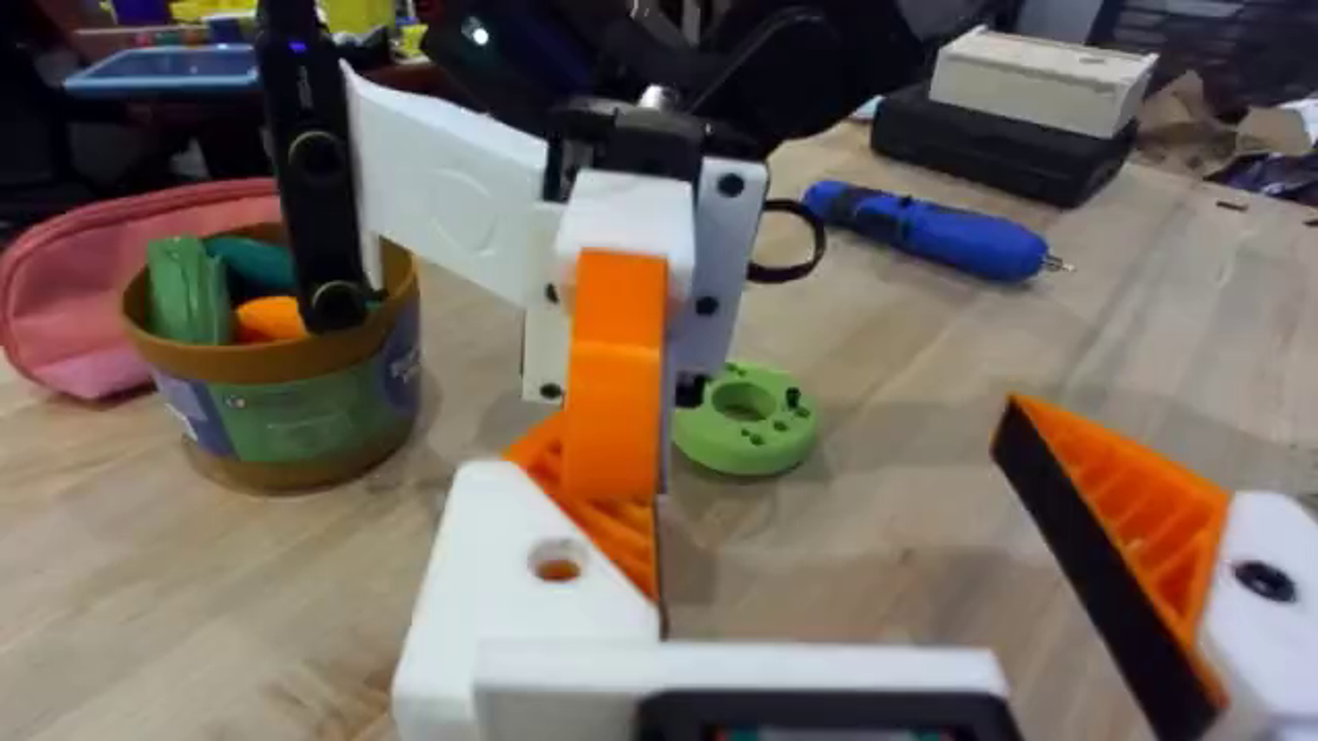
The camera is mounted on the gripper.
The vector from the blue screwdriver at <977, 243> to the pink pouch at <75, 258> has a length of 62 cm.
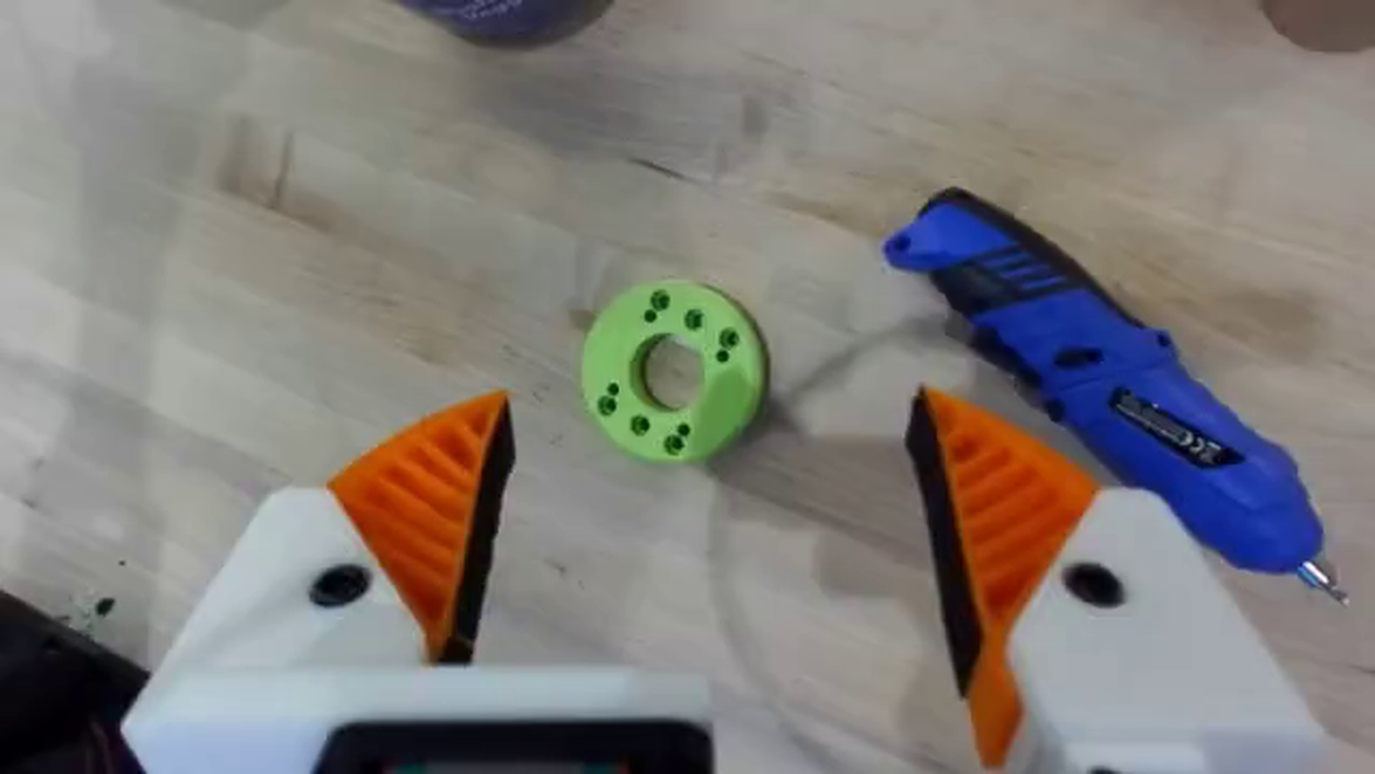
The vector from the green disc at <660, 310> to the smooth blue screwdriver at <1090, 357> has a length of 19 cm.
